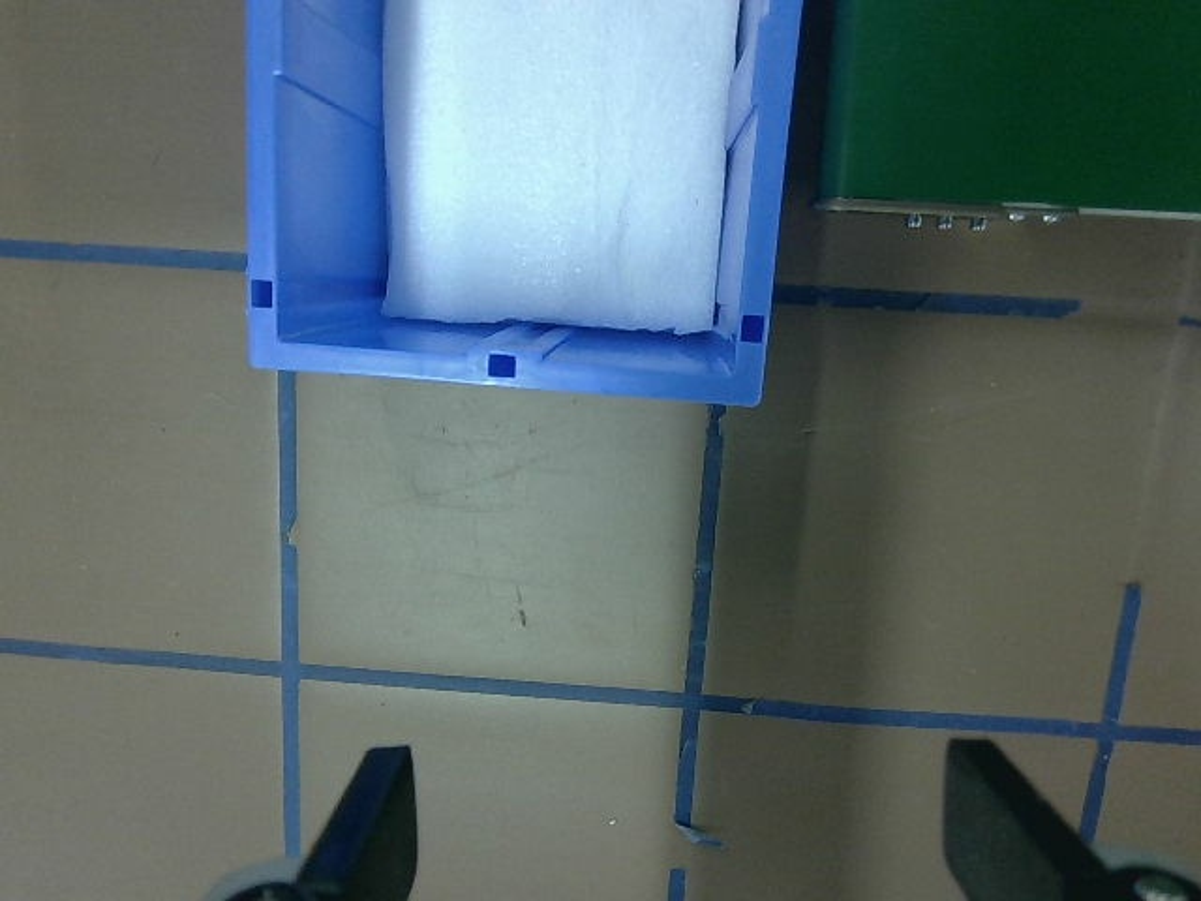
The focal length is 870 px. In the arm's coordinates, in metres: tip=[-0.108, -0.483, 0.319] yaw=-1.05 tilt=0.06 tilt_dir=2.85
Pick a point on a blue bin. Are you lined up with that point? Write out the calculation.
Blue bin: pixel (314, 83)
Spot straight below the gripper: (659, 464)
Error right in the image ≈ -0.137 m
Error up in the image ≈ 0.177 m
Image right, in the arm's axes = (cos(yaw), sin(yaw)) = (cos(-1.05), sin(-1.05)) = (0.498, -0.867)
Image up, in the arm's axes = (-sin(yaw), cos(yaw)) = (0.867, 0.498)
Move = error right × image right + error up × image up = -0.137 × (0.498, -0.867) + 0.177 × (0.867, 0.498) = (0.085, 0.207) m
New position = tip + move = (-0.108, -0.483) + (0.085, 0.207) = (-0.023, -0.276) m
Length of the move = √(0.085² + 0.207²) = 0.224 m
Lined up (within 0.02 m)? 0.224 ≥ 0.02, so no
